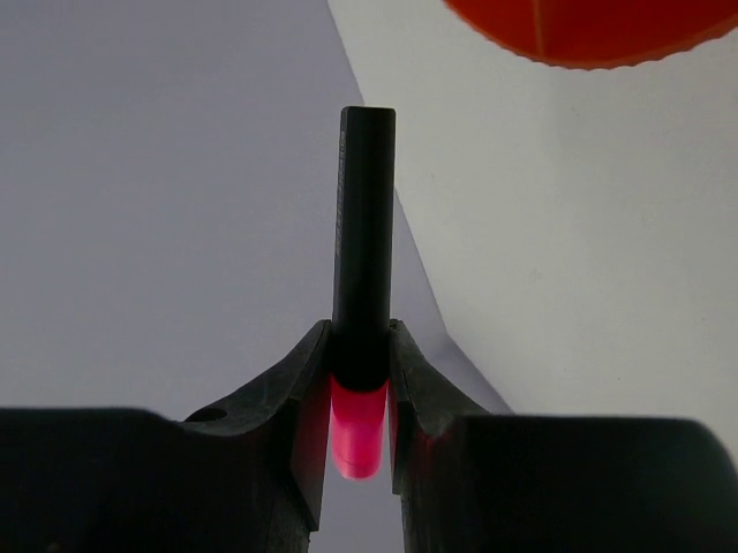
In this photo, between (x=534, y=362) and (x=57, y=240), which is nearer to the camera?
(x=57, y=240)

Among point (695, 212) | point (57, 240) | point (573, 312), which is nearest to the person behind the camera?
point (695, 212)

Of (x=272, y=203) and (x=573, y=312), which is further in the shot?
(x=272, y=203)

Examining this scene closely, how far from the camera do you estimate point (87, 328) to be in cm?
57.9

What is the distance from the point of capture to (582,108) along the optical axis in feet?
0.800

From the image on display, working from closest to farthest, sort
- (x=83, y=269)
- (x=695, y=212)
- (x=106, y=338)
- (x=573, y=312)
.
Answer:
1. (x=695, y=212)
2. (x=573, y=312)
3. (x=83, y=269)
4. (x=106, y=338)

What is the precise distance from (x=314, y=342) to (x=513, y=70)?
239 mm

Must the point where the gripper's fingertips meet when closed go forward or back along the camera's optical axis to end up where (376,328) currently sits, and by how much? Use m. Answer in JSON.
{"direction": "back", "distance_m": 0.023}

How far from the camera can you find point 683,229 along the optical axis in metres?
0.229

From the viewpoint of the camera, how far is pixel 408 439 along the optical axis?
32 millimetres

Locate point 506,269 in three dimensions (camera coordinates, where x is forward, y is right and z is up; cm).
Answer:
(47.6, 13.4, 0.4)

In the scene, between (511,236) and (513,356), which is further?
(513,356)

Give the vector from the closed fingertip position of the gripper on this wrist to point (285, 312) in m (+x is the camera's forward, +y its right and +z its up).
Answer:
(0.588, -0.147, -0.045)

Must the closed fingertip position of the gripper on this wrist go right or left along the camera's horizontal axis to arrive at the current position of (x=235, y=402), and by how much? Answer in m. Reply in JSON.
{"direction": "left", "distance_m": 0.019}

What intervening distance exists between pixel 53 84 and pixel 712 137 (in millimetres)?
512

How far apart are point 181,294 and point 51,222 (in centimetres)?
17.9

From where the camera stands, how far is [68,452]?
0.032 m

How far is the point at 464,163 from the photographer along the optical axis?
1.387 ft

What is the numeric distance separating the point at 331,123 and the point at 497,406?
27.05 inches

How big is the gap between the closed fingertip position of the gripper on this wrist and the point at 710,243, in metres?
0.185

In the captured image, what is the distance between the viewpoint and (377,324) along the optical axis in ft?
0.413

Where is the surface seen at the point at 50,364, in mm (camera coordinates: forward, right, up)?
(583, -429, -119)

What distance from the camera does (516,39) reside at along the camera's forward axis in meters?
0.118

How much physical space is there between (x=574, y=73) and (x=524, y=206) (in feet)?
0.472

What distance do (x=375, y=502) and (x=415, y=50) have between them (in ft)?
1.319

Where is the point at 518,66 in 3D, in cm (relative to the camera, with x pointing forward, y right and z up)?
(27.1, 8.4, 12.5)

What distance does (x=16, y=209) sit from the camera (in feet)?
1.512
